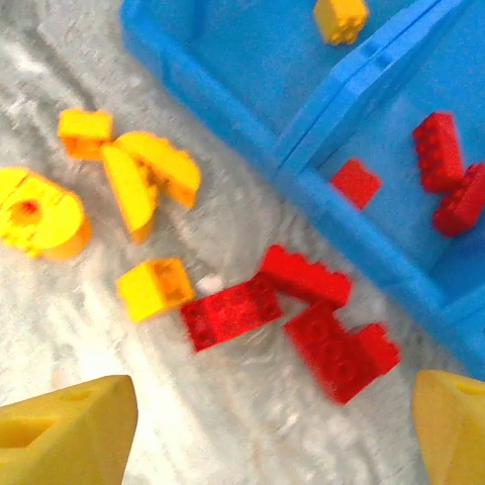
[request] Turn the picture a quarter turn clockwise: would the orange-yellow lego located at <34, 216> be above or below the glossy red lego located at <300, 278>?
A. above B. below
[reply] A
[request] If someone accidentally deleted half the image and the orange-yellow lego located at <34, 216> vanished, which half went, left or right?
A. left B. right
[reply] A
